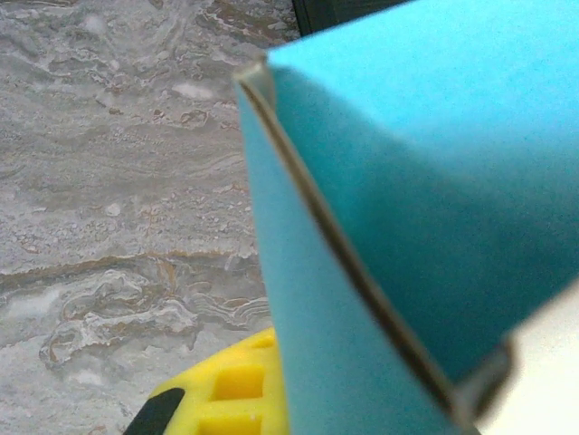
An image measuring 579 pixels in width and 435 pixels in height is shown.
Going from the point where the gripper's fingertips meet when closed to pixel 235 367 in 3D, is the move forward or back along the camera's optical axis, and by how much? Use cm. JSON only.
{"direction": "back", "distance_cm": 2.2}

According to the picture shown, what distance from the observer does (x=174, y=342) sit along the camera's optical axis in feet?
0.791

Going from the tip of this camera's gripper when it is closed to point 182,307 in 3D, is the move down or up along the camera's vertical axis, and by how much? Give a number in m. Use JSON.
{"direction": "down", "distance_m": 0.027}

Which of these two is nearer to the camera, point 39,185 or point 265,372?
point 265,372

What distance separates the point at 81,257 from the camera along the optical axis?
0.830 feet

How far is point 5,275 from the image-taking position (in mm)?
247

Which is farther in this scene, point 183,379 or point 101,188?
point 101,188

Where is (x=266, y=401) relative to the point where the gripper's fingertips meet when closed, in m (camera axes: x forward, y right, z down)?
(-0.033, -0.006, -0.004)

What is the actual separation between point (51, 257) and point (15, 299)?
0.035 meters

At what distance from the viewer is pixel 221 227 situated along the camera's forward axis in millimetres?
263

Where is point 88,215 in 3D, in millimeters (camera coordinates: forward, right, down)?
(261, -153, -2)

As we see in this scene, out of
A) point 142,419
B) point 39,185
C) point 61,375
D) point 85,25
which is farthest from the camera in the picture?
point 85,25

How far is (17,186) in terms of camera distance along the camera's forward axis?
0.265 m

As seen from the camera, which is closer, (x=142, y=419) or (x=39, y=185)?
(x=142, y=419)

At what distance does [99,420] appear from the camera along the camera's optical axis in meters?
0.227

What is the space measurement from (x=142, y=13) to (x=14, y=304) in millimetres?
257

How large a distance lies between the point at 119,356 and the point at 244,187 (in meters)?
0.146

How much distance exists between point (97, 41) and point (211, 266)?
22.1 cm

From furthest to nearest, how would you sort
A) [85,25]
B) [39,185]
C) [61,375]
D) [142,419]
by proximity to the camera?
[85,25] > [39,185] > [61,375] > [142,419]

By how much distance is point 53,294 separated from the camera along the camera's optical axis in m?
0.246

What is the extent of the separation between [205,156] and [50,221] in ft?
0.404

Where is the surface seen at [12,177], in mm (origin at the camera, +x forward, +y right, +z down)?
(266, -214, -31)

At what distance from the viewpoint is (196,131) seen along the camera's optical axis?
28.3 centimetres

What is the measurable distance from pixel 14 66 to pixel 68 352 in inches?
9.31

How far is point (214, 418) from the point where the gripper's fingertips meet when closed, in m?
0.038

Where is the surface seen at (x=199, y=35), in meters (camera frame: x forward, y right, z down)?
(0.307, -0.082, -0.159)

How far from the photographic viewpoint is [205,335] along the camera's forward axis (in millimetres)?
243
